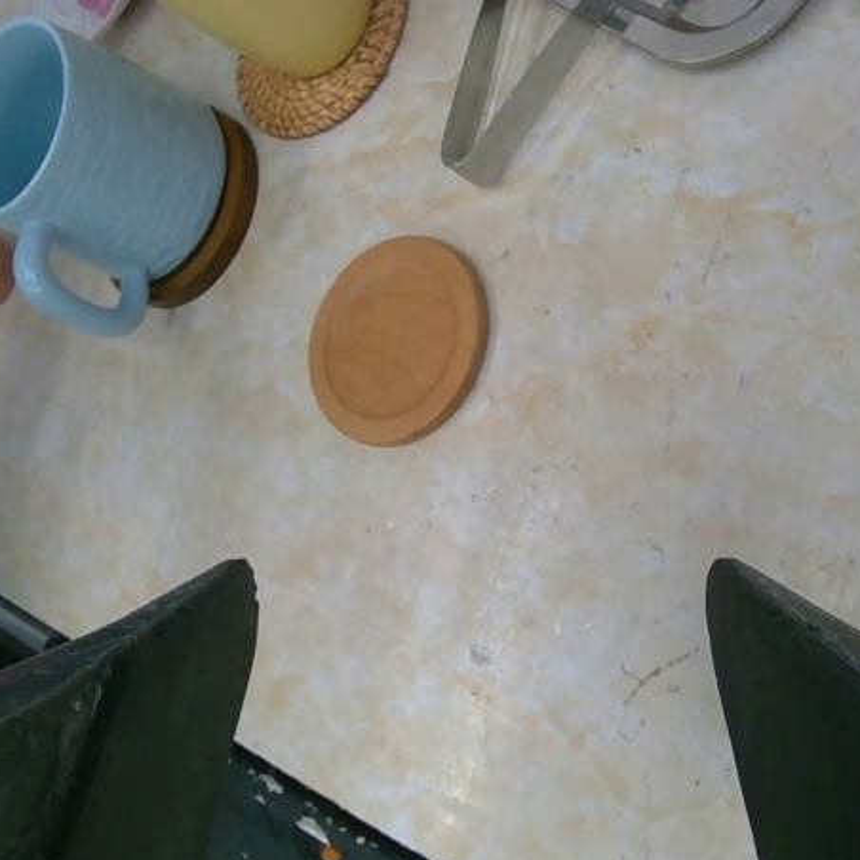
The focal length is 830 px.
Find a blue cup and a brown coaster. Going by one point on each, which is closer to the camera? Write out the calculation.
Blue cup: pixel (84, 153), depth: about 34.9 cm
Brown coaster: pixel (297, 105), depth: about 40.0 cm
Compare the depths: 34.9 < 40.0
Answer: blue cup
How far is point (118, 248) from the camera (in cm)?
39.1
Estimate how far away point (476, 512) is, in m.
0.32
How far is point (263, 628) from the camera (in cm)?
36.4
